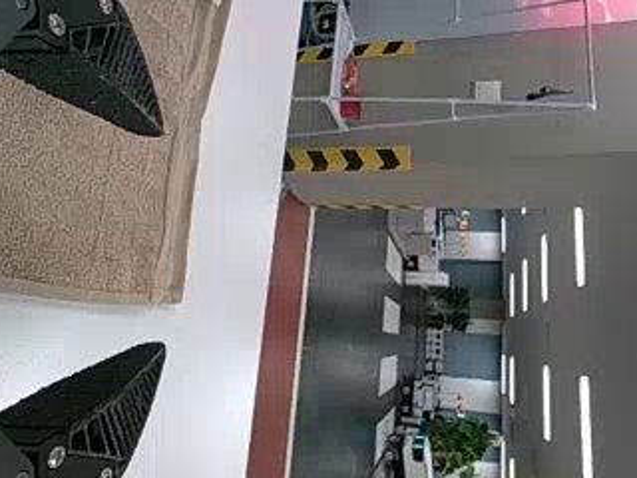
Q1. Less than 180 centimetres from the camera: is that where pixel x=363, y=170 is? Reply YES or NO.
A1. NO.

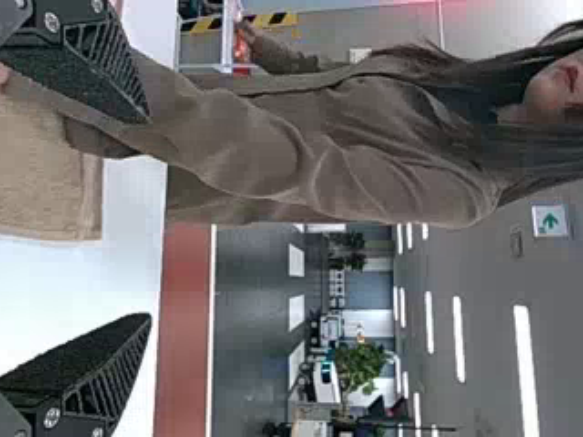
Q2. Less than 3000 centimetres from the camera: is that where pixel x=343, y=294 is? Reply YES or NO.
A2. YES.

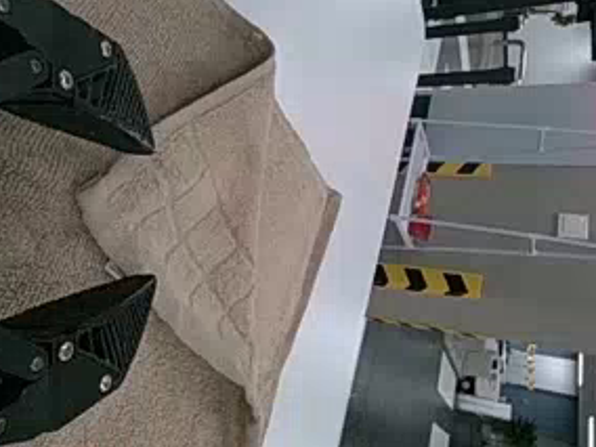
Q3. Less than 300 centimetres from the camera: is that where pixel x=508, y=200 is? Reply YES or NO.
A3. YES.

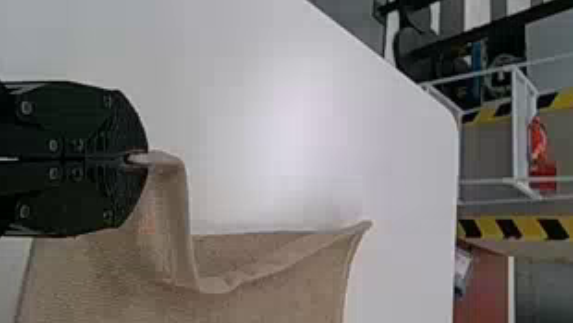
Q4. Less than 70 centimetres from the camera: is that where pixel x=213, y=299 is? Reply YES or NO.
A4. YES.

